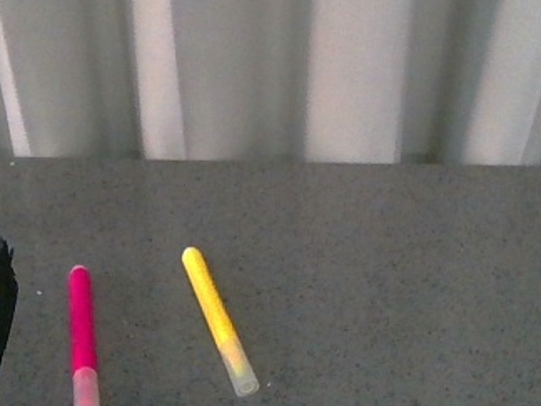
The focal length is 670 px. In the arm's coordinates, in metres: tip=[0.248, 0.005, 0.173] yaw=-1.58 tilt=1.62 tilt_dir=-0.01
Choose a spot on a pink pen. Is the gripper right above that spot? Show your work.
Pink pen: at (80, 308)
Where the gripper would land: below the image
Offset right in the image: about -0.117 m
Offset up in the image: about 0.274 m
Image right, in the arm's axes = (cos(yaw), sin(yaw)) = (cos(-1.58), sin(-1.58)) = (-0.009, -1.000)
Image up, in the arm's axes = (-sin(yaw), cos(yaw)) = (1.000, -0.009)
Move = offset right * image right + offset up * image up = -0.117 * (-0.009, -1.000) + 0.274 * (1.000, -0.009) = (0.275, 0.115) m
Target = tip + move = (0.248, 0.005) + (0.275, 0.115) = (0.523, 0.120) m
Length of the move = sqrt(0.275^2 + 0.115^2) = 0.298 m
Lined up (within 0.02 m)? 0.298 >= 0.02, so no
